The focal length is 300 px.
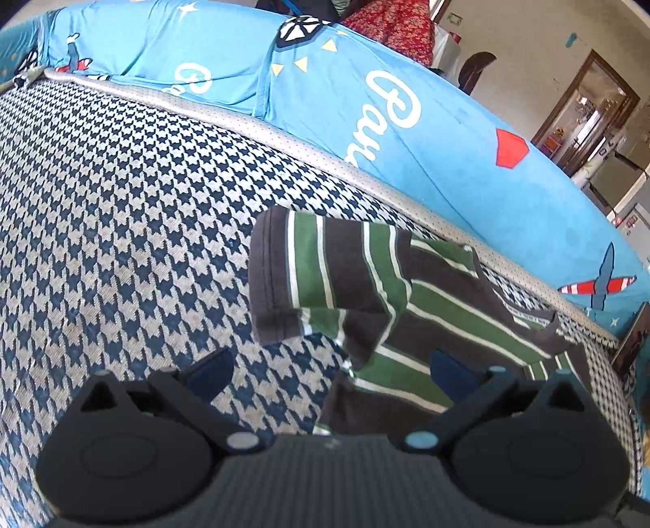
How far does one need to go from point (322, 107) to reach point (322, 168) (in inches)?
3.37

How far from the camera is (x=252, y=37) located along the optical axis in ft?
1.000

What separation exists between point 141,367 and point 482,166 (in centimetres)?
43.3

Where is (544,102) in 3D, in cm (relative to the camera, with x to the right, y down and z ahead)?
(252.2, -211.4, 244.8)

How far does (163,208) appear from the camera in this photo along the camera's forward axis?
9.78 inches

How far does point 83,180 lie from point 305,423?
32.5 cm

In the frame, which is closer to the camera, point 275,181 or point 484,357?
point 484,357

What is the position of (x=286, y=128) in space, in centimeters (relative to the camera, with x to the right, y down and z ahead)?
(-6.1, -20.5, 37.0)

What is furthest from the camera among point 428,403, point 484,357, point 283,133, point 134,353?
point 283,133

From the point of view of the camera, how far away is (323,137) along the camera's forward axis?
0.370m

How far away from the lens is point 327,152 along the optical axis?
1.209 ft

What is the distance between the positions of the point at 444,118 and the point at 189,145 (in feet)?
1.055

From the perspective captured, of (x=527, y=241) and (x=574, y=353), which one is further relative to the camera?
(x=527, y=241)

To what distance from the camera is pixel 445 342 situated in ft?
0.859

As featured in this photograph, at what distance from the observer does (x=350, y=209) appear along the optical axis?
33.4 centimetres

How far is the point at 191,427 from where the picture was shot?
65 millimetres

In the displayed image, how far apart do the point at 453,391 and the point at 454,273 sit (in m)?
0.231

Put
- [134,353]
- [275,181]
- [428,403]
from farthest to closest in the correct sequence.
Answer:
[275,181] > [428,403] > [134,353]

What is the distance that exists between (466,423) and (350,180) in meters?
0.339

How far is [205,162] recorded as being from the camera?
302mm

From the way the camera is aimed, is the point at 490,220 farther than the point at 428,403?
Yes

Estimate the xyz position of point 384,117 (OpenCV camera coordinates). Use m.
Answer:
(0.067, -0.209, 0.347)

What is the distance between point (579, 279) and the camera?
0.390 m
